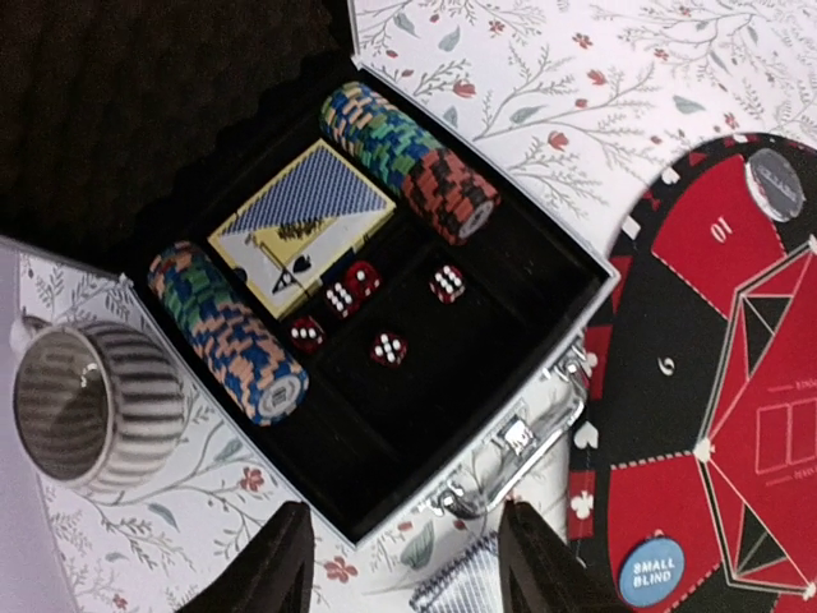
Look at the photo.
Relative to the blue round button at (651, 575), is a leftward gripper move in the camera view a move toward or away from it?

Away from.

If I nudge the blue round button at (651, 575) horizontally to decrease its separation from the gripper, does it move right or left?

Left.

